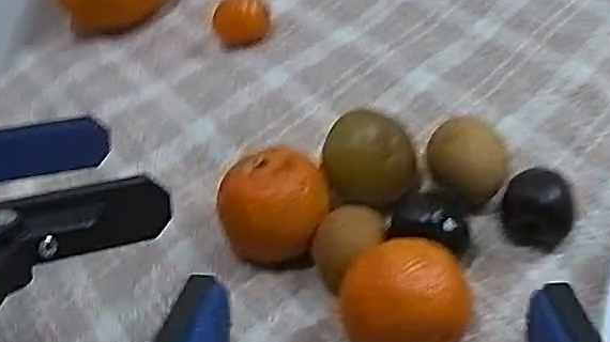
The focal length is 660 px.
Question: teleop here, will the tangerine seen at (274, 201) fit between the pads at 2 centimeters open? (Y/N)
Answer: N

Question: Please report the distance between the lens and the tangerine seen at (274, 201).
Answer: 20.4 centimeters

